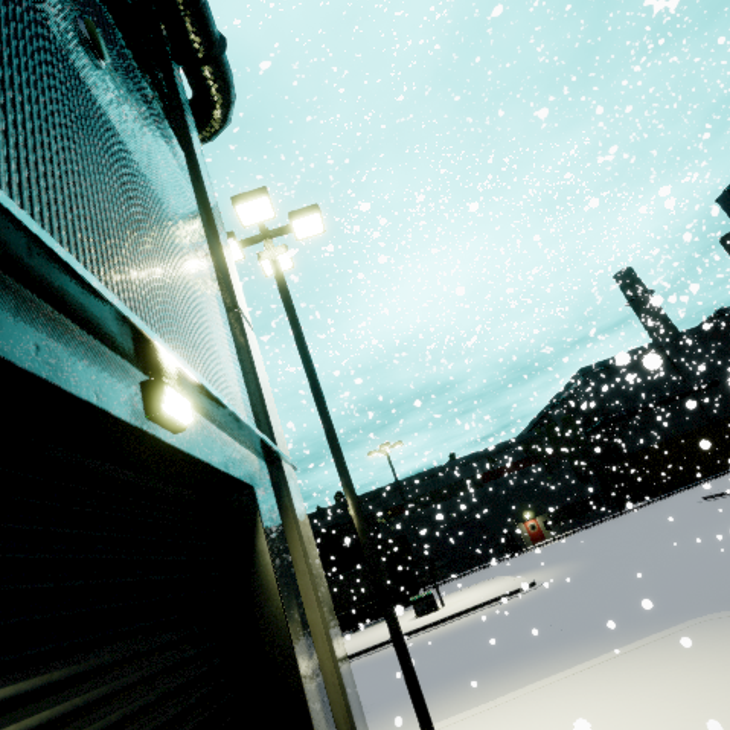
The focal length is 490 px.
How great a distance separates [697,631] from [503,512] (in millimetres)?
45041

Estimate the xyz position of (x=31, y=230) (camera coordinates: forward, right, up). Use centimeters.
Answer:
(210, -146, 59)

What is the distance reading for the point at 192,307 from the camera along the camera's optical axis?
564 centimetres

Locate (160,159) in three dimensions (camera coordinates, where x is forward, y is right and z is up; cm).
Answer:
(671, -285, 288)

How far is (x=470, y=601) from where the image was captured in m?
26.8

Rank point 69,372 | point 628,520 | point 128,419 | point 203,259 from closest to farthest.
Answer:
point 69,372
point 128,419
point 203,259
point 628,520

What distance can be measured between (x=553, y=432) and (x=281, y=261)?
168 ft

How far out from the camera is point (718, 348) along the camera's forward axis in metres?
58.4

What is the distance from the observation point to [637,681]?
8461 millimetres

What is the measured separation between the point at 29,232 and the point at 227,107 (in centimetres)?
1053

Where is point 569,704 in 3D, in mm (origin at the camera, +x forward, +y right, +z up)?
(8592, 3515, -5854)

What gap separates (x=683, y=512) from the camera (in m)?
32.4

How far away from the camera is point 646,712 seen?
7.30m

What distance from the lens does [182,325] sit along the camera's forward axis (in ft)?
16.2

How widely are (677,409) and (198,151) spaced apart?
61394mm

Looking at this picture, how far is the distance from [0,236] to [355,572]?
38944 mm

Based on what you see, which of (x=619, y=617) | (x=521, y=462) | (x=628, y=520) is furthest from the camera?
(x=521, y=462)

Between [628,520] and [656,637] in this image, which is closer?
[656,637]

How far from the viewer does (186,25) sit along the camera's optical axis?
362 inches

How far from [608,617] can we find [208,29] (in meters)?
17.8

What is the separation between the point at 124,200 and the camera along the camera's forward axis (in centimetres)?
443

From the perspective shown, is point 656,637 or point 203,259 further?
point 656,637

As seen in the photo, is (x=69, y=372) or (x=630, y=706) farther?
(x=630, y=706)
